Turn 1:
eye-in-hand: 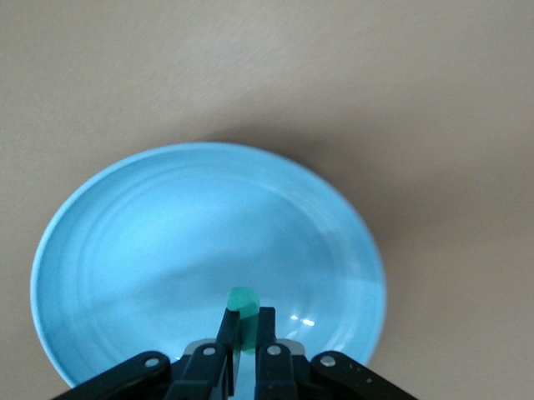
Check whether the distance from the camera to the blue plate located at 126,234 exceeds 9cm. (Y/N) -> Y.
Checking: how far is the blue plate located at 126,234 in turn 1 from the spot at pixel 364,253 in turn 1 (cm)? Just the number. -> 13.8
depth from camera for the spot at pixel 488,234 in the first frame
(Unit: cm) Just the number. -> 20.7
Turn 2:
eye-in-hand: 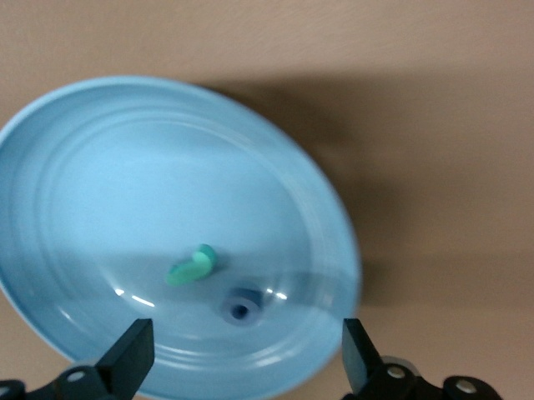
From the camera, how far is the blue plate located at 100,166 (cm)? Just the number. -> 16.6
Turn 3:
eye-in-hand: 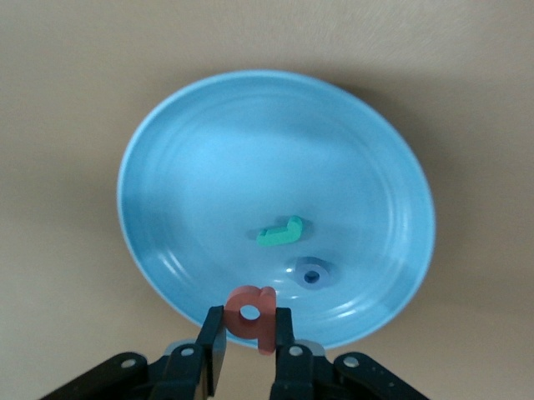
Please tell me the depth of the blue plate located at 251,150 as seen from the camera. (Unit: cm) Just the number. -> 19.9
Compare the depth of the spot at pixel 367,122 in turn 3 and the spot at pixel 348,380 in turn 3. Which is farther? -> spot at pixel 367,122 in turn 3
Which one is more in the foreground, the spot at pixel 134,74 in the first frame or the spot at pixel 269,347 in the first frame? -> spot at pixel 269,347 in the first frame
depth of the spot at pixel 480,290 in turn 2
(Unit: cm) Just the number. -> 17.6
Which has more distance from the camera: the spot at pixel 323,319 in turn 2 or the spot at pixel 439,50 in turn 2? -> spot at pixel 323,319 in turn 2
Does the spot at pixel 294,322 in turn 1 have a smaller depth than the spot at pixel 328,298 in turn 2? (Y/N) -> N.
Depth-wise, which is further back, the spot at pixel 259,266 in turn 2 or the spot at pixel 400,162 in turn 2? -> spot at pixel 259,266 in turn 2
